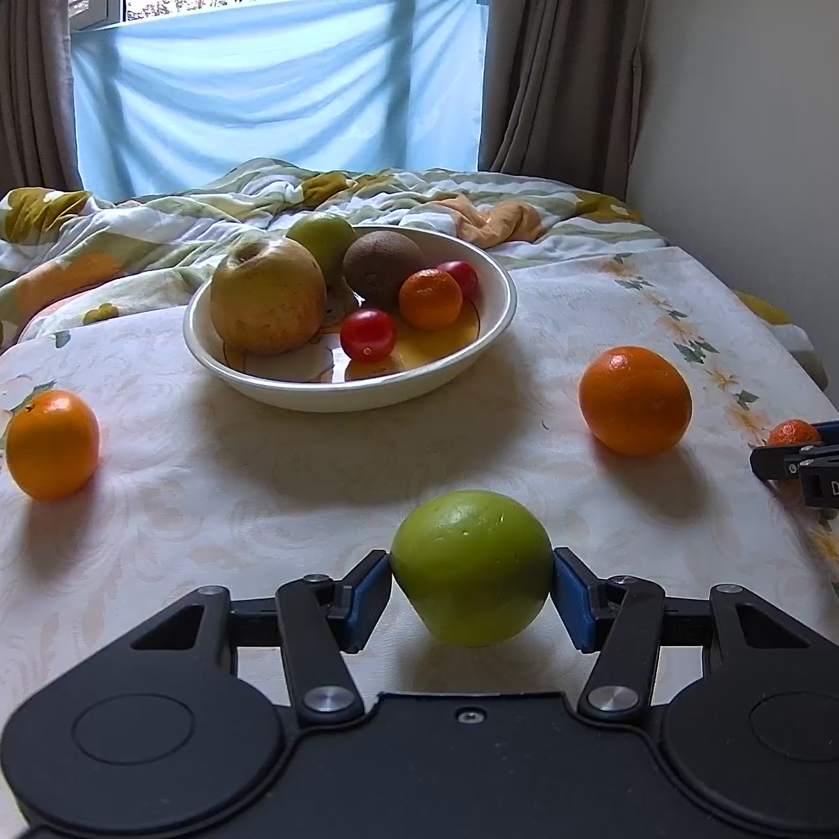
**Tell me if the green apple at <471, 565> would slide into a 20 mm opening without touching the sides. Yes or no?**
no

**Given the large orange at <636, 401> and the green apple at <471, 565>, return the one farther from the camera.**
large orange

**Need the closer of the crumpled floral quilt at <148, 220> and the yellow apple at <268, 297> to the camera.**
yellow apple

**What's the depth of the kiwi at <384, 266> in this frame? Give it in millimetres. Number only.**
276

